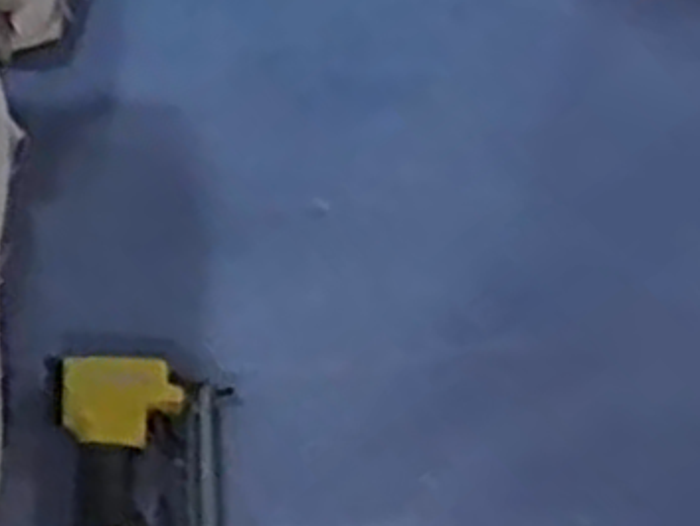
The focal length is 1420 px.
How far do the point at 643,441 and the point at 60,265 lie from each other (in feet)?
1.644

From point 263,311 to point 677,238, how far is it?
0.371 meters

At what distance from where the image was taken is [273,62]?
1.341 metres

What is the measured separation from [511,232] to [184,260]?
0.286 m

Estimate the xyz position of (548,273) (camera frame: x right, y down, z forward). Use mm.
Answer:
(171, 9, 1230)

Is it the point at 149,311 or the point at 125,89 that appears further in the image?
the point at 125,89

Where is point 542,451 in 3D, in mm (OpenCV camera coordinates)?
(155, 152, 1150)

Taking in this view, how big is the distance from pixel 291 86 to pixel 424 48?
0.133m

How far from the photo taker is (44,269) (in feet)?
3.808

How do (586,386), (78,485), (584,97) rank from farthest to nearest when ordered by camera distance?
(584,97) > (586,386) > (78,485)

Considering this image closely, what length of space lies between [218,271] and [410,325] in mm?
168

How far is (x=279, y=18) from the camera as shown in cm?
137.1

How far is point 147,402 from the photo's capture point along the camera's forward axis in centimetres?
108.7

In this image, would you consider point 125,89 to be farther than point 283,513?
Yes

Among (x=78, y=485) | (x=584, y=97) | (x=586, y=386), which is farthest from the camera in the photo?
(x=584, y=97)

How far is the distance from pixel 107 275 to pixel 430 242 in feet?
0.915

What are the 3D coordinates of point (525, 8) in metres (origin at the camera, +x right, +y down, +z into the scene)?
(0.167, -0.243, 1.364)

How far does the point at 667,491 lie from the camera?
1158mm

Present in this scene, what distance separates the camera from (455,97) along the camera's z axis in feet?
4.352

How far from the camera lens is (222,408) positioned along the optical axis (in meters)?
1.116

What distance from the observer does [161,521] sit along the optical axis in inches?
41.42

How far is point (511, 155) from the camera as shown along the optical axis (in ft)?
4.231
